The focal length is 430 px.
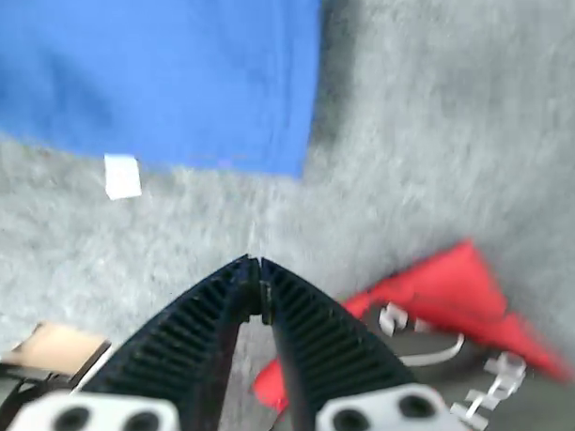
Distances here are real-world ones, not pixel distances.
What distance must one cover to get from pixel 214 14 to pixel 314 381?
0.140 meters

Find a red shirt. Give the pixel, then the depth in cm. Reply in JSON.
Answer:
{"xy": [442, 284], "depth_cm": 20.6}

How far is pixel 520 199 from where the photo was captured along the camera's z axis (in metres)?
0.196

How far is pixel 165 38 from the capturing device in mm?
171

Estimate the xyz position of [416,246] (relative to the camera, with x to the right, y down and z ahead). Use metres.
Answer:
(0.064, 0.015, 0.212)

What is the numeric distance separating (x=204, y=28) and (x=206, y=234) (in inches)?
3.80

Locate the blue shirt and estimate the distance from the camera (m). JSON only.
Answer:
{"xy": [152, 69], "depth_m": 0.177}

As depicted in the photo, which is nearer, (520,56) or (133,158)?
(520,56)

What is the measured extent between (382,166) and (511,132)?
5.4cm

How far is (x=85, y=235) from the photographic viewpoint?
0.221 meters

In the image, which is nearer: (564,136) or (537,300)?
(564,136)

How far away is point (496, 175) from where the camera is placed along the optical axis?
190mm

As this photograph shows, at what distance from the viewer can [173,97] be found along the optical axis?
0.599 ft

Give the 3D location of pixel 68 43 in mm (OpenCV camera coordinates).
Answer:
(-90, -71, 175)

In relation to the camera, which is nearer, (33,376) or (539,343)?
(539,343)

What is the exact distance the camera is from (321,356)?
0.304 feet

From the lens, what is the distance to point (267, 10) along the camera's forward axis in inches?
6.41

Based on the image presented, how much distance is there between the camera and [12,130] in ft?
0.644
